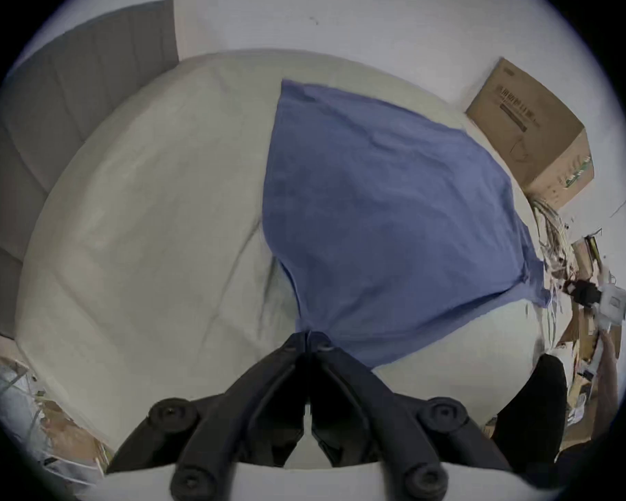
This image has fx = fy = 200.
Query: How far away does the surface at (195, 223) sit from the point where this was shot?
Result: 6.6 in.
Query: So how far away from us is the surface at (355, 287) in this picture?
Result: 6.8 in.
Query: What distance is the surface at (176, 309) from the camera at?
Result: 5.4 in.
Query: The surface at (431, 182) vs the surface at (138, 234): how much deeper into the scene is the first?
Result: 4.3 in.
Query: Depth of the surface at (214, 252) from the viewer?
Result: 6.4 in.
